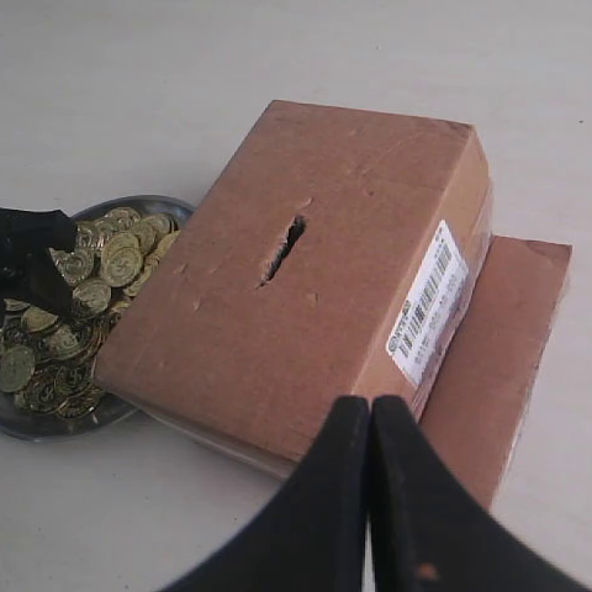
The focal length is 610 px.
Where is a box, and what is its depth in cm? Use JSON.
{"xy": [315, 283], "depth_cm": 28.9}
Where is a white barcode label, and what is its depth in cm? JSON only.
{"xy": [440, 276], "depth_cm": 30.9}
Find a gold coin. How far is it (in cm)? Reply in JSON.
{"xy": [16, 364], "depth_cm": 44.0}
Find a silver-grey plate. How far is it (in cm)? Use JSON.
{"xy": [27, 426], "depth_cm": 40.5}
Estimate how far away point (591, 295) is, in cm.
36.8
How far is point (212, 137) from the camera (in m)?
0.540
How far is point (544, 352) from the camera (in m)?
0.355
